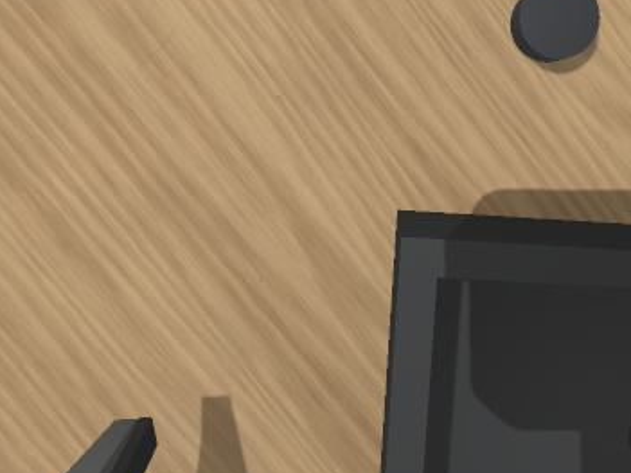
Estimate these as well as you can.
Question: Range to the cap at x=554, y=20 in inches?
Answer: 5.6 in

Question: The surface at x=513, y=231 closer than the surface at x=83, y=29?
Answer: yes

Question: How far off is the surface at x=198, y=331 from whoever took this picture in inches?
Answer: 6.7 in

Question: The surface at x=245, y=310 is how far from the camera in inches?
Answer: 6.6 in

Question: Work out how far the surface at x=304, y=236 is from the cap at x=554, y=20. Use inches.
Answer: 2.7 in

